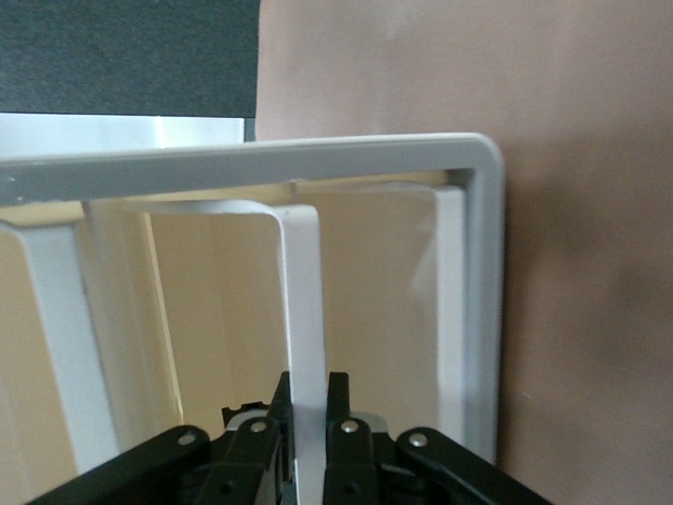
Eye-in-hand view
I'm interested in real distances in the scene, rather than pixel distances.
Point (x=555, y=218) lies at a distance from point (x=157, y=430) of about 17 cm.
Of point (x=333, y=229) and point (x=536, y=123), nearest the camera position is point (x=536, y=123).
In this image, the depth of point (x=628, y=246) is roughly 13 cm.
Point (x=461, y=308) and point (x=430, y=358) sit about 3 cm from each other.
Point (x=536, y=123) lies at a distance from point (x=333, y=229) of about 14 cm.
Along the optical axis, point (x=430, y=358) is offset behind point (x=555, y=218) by 4 cm.
